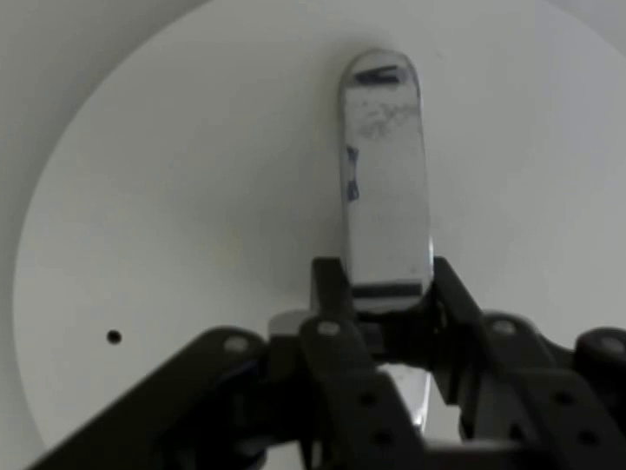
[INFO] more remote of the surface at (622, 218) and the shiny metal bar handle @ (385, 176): surface at (622, 218)
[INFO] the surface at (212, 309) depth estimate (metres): 0.188
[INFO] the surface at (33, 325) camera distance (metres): 0.182
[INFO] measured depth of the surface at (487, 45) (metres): 0.180
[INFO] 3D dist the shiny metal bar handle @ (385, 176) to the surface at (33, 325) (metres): 0.110
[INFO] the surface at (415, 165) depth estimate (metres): 0.169
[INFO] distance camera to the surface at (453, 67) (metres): 0.181
